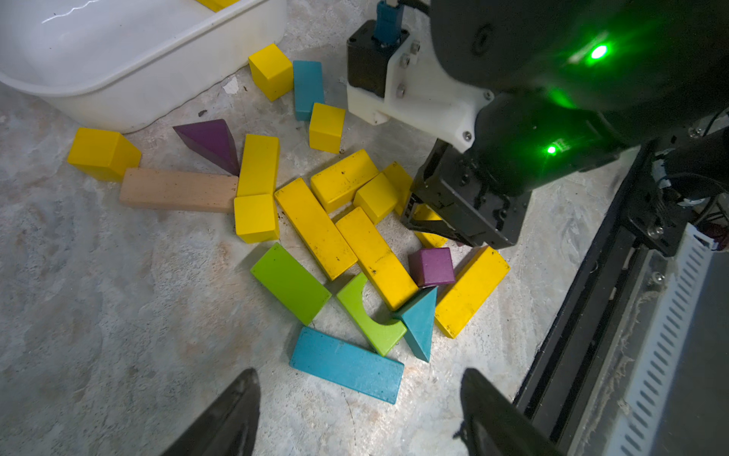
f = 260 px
1. how much distance between gripper fingers and the yellow block @ (x=381, y=265)
Answer in centimetres.
Approximately 13.5 cm
2. how far the purple triangle from gripper fingers
Answer in centimetres.
Approximately 21.9 cm
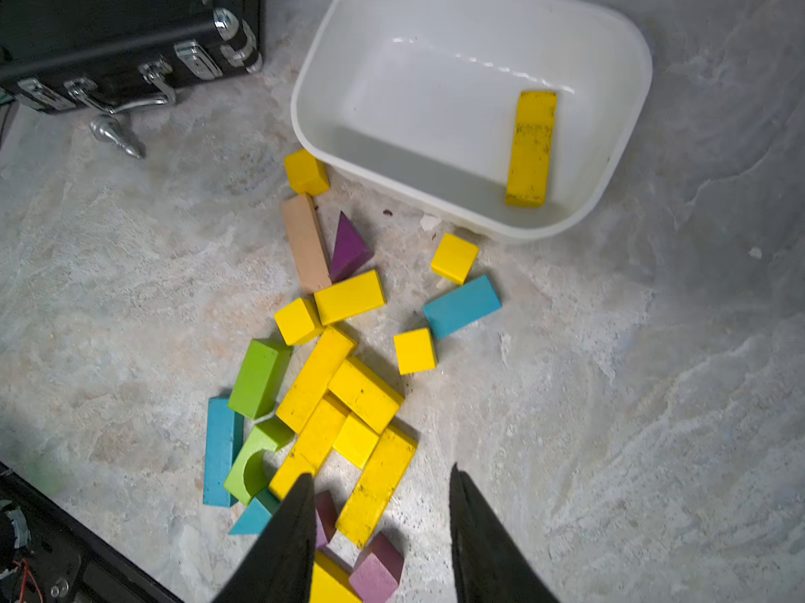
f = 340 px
3. how much distance between gripper fingers and the bright yellow wooden block @ (x=535, y=103)
Answer in centimetres.
Approximately 31.3 cm
4. how far the white plastic tub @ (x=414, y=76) from gripper fingers
Answer in centimetres.
Approximately 34.2 cm
